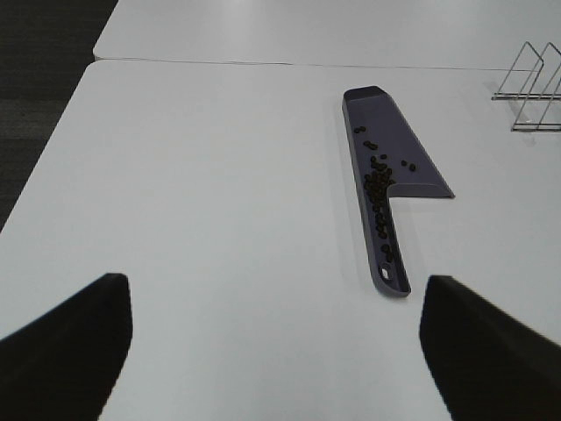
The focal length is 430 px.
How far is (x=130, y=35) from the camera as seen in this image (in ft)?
2.118

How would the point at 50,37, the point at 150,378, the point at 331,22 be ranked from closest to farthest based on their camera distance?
the point at 150,378, the point at 331,22, the point at 50,37

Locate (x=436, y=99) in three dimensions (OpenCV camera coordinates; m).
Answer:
(0.209, -0.121, 0.575)

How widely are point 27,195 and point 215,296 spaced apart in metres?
0.223

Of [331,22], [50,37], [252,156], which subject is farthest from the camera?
[50,37]

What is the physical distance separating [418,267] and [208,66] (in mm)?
388

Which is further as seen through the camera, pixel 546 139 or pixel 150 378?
pixel 546 139

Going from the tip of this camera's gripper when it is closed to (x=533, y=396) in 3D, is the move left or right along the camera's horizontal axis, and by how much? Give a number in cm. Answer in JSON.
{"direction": "right", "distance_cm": 4.4}

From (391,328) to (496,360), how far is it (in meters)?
0.306

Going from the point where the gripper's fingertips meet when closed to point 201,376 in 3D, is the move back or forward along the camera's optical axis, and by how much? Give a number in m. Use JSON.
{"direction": "forward", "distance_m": 0.218}

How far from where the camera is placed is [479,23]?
71.5cm

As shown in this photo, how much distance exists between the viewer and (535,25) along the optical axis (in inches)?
28.17

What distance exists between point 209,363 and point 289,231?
14.9cm

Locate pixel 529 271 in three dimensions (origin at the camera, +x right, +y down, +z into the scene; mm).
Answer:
(240, 77, 418)

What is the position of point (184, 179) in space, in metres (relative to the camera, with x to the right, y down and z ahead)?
(-0.102, -0.013, 0.468)

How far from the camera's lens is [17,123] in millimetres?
1597

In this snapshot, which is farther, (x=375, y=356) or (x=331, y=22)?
(x=331, y=22)

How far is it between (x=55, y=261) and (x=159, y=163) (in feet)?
0.474

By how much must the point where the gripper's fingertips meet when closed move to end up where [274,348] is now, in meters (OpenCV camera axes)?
(-0.003, 0.098, 0.237)

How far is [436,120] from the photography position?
547mm

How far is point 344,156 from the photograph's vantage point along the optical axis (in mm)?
503

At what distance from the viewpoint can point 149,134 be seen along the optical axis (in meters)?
0.506

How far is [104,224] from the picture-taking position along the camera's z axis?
1.384ft

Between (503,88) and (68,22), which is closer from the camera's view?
(503,88)

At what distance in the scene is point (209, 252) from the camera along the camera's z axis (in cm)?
41.8

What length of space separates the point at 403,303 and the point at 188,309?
0.628 feet

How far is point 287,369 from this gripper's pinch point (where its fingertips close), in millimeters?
252
